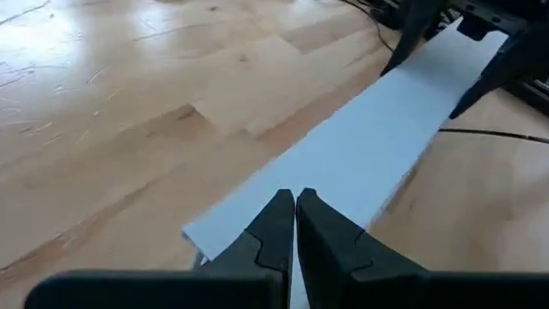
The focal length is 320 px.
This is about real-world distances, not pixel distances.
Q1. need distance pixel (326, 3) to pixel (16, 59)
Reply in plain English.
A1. Straight-line distance, pixel (326, 3) to pixel (16, 59): 45.8 cm.

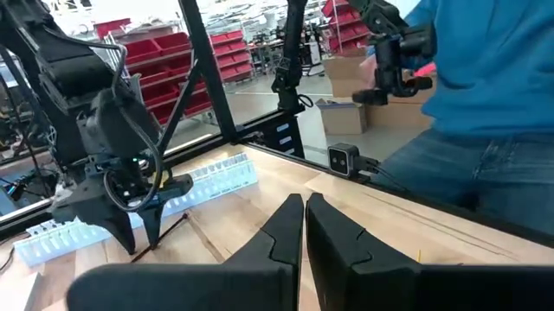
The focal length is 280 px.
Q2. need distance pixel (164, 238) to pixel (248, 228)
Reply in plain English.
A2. Straight-line distance, pixel (164, 238) to pixel (248, 228): 13.8 cm.

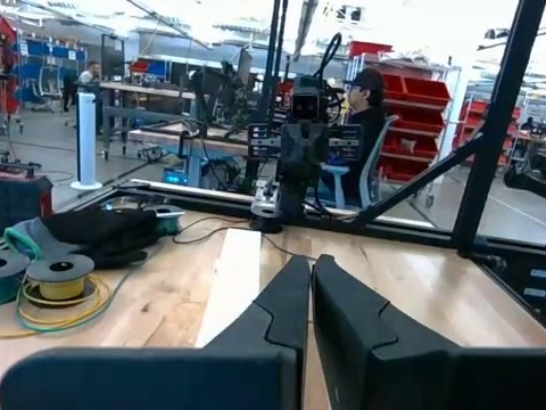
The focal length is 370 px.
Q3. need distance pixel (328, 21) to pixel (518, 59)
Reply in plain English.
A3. Straight-line distance, pixel (328, 21) to pixel (518, 59): 322.7 cm.

